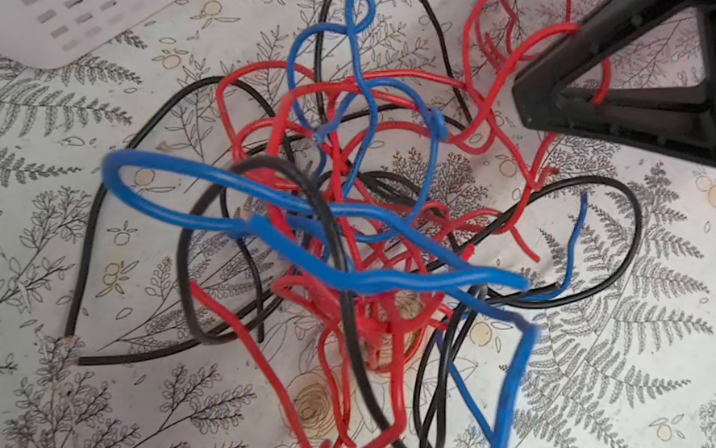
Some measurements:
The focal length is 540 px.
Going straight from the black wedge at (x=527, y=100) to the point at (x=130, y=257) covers 179 millimetres.
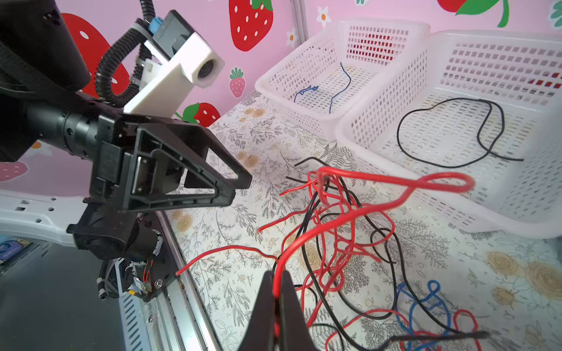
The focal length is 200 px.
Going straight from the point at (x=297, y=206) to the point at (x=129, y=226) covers 300 millimetres.
